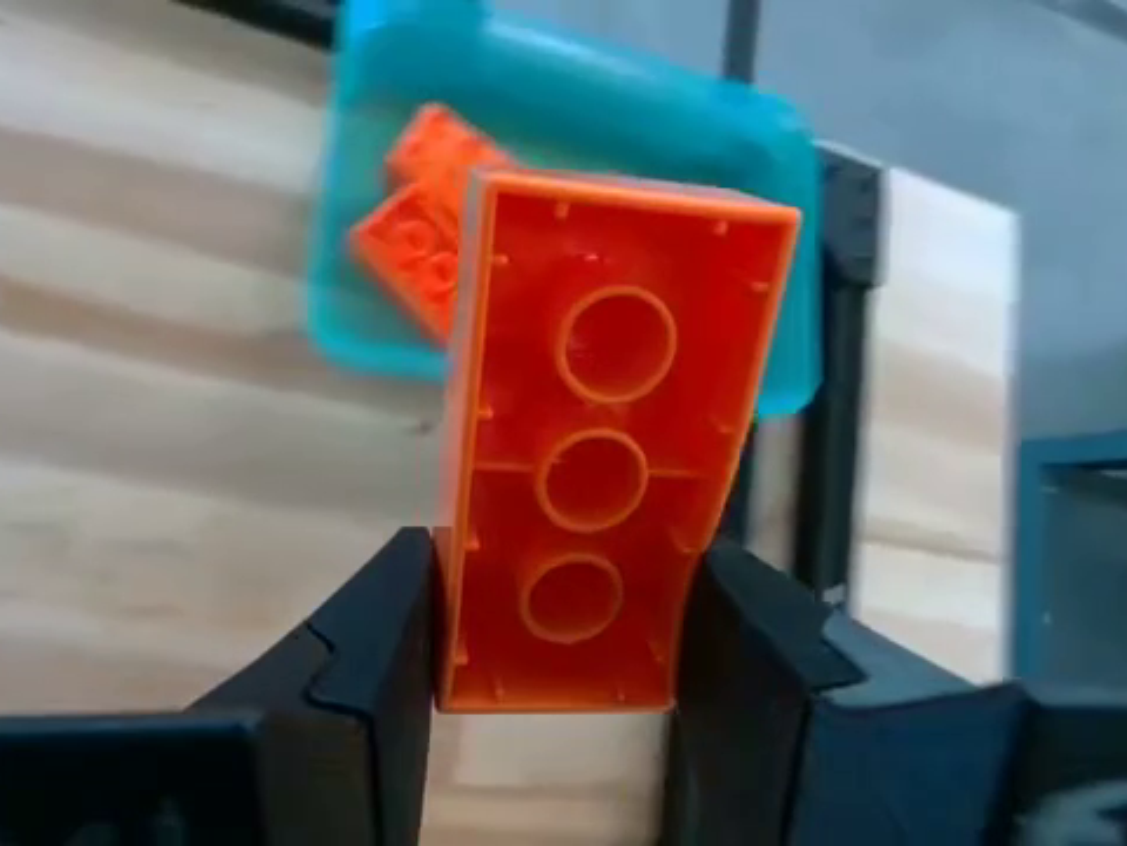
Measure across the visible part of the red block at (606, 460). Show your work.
Real size ~ 6.4 cm
Edges: (582, 712), (633, 185)
Size in the image = sqrt((633 - 582)**2 + (712 - 185)**2) = 529 px
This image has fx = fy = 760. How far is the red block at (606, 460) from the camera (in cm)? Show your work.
Depth = focal length * real size / size in the image = 760 * 6.4 / 529 = 9.2 cm
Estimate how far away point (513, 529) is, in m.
0.090
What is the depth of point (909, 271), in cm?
38.9
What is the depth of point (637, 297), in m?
0.082
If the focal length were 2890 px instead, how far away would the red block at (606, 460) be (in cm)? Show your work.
Depth = focal length * real size / size in the image = 2890 * 6.4 / 529 = 35.0 cm
